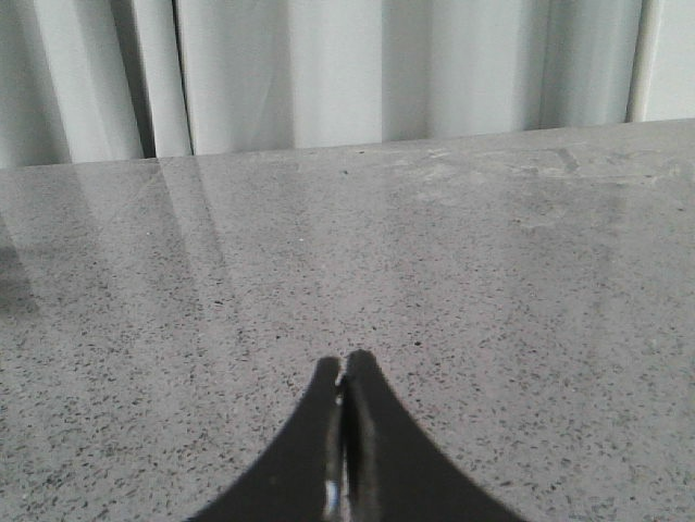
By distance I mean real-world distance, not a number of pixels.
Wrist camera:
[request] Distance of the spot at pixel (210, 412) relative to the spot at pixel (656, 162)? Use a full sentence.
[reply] Measured point to point, the spot at pixel (656, 162) and the spot at pixel (210, 412) are 47.2 centimeters apart.
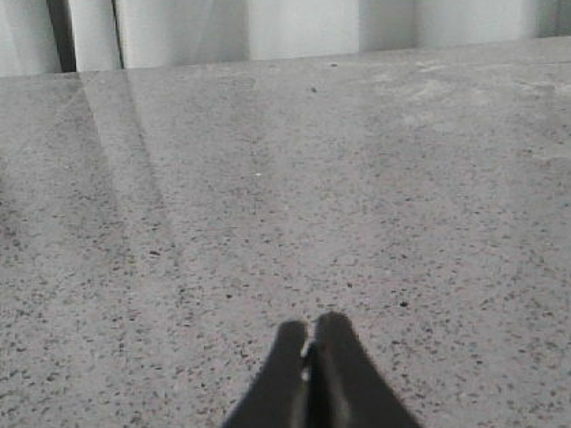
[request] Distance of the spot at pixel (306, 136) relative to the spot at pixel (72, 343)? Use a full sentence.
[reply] Measured point to point, the spot at pixel (72, 343) and the spot at pixel (306, 136) are 23.3 centimeters apart.
